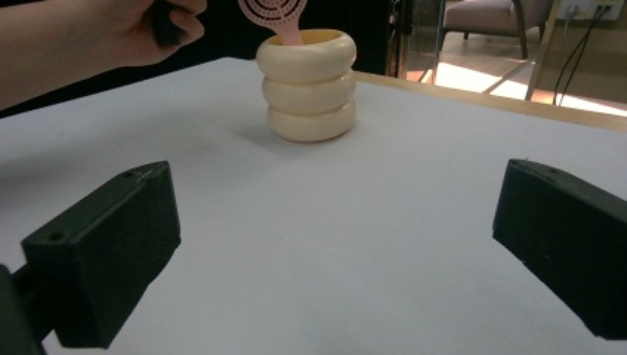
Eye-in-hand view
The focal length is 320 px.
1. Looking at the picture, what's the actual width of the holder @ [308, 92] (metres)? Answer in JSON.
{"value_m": 0.096}
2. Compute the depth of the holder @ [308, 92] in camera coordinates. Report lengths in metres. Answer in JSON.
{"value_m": 0.315}
